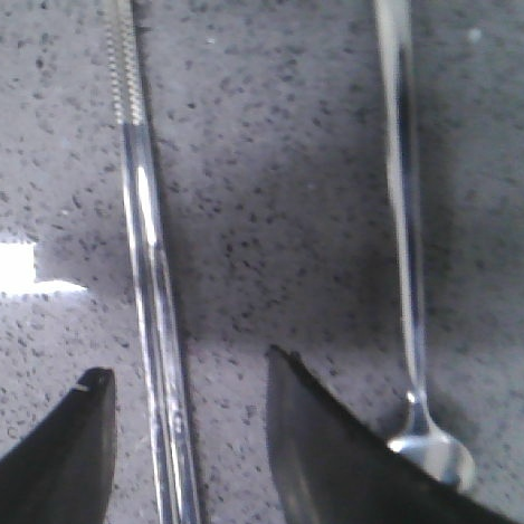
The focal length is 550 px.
Q1. How big is the sideways gap from the hand to the long flat silver chopsticks near 148,279, and which way in millimetres? Count right as positive.
A1. -14

Q2. 24 mm forward along the gripper axis — would that still leave it short of the slim spoon near 410,256?
A2. Yes

Q3. What's the left-right separation from the fingertips to the slim spoon near 410,256 in millimetres? Use signs: + is right.
A3. +63

Q4. What's the along-axis gap between the gripper tips and the long flat silver chopsticks near 148,279 in millimetres?
A4. 52

Q5. How far should the fingers shift up or down, in the wrist frame, to be in line with the long flat silver chopsticks near 148,279 in millimetres? Use signs: + is down.
A5. -7

